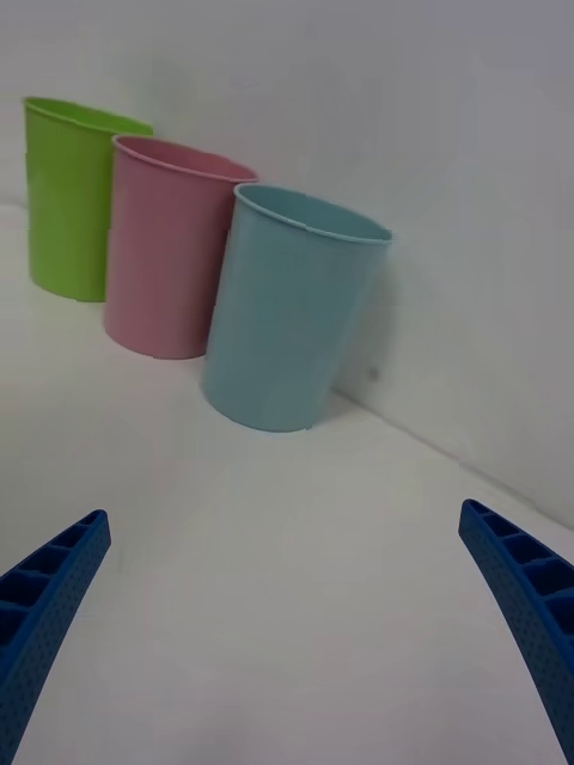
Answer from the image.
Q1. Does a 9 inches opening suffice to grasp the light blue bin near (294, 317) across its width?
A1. Yes.

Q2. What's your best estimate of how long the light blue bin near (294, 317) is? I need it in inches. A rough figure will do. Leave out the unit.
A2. 10

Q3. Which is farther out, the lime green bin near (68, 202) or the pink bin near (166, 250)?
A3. lime green bin

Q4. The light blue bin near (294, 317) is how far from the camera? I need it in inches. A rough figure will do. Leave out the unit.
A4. 17

